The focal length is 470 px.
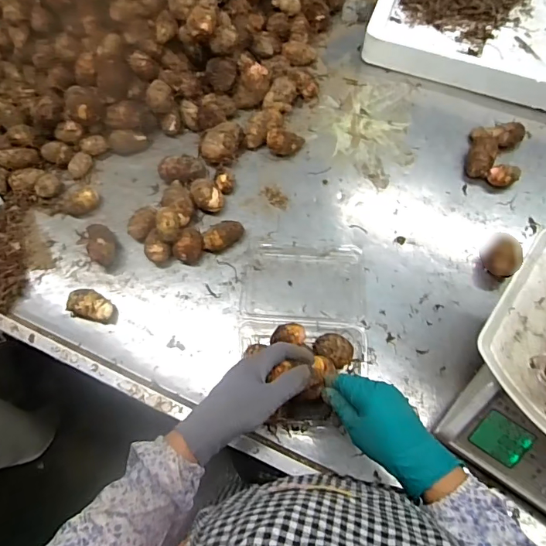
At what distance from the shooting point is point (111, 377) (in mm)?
634

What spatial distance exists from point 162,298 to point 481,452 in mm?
476

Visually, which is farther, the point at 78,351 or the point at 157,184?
the point at 157,184

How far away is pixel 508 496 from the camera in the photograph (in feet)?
1.94

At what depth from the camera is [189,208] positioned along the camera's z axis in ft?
2.35

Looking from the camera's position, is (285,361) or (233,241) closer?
(285,361)

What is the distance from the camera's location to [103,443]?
151.3 cm

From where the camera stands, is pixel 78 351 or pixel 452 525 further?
pixel 78 351

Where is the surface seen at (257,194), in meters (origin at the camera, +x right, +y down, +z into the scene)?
(-0.024, -0.127, 0.759)

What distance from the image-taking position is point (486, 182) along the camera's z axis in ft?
2.48

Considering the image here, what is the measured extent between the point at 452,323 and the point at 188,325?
0.38 metres

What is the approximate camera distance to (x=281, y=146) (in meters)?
0.76

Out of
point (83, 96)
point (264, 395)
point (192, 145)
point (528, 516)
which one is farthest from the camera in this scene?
point (192, 145)

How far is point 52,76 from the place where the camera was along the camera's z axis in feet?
2.60

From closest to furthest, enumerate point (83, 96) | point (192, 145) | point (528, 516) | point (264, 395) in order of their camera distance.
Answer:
point (264, 395) → point (528, 516) → point (83, 96) → point (192, 145)

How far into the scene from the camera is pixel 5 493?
1365mm

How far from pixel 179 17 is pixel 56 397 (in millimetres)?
1182

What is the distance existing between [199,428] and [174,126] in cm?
52.7

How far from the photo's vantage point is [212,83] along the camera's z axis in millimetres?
779

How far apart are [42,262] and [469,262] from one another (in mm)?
656

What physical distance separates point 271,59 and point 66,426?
124.7 centimetres

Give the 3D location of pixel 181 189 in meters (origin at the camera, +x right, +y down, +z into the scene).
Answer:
(-0.143, -0.130, 0.729)

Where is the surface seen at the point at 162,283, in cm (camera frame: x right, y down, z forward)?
(-16.8, 1.6, 71.1)
